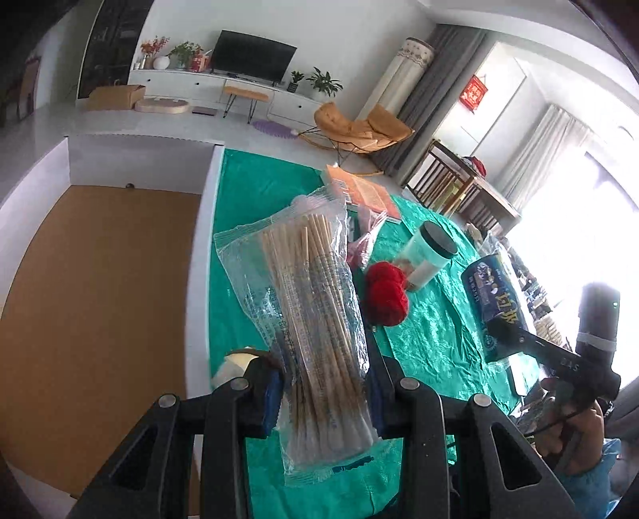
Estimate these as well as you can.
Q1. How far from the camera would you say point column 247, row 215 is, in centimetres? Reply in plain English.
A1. The z-distance from the camera to point column 247, row 215 is 39.4 cm.

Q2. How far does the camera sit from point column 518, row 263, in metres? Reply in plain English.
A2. The camera is separated from point column 518, row 263 by 1.253 m.

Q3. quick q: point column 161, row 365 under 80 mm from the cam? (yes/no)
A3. no

